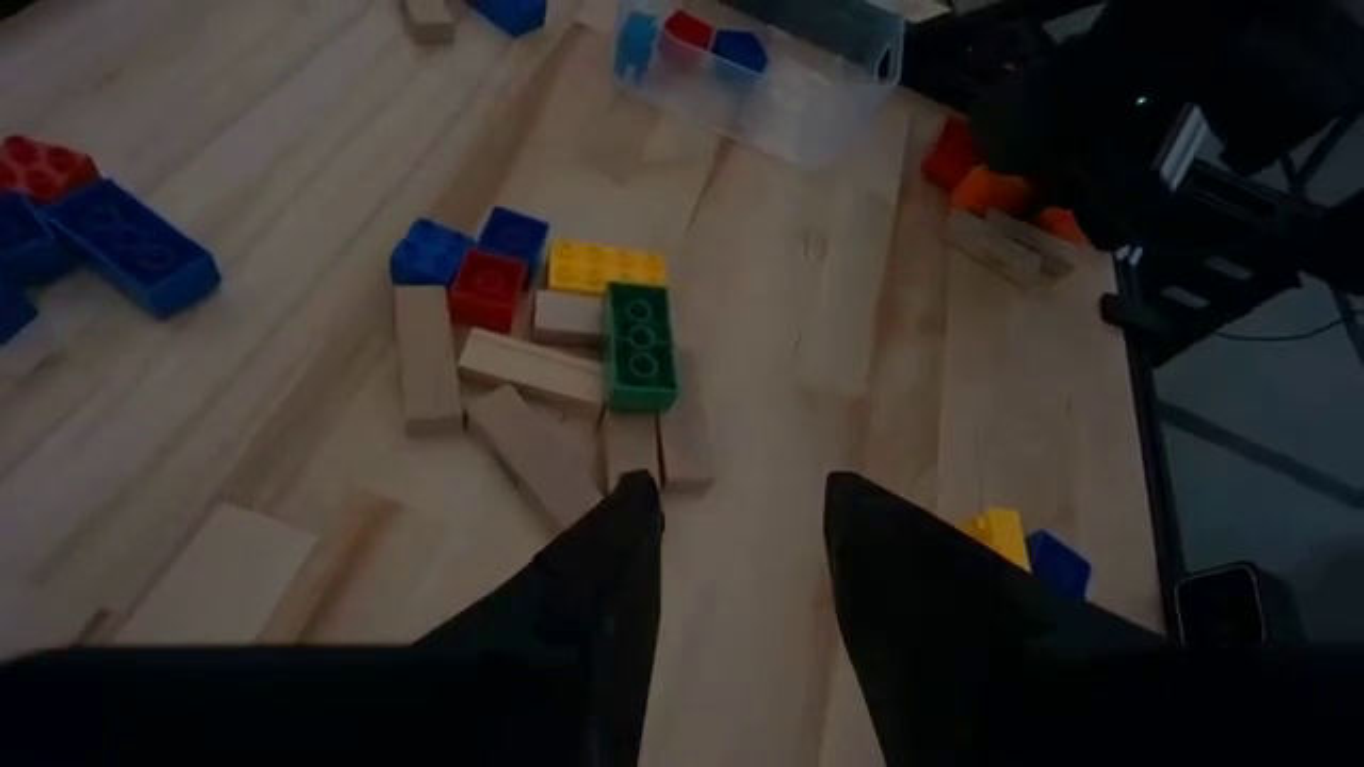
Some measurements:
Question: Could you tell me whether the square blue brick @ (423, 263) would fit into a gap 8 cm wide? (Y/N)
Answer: Y

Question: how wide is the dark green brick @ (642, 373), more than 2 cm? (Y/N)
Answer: Y

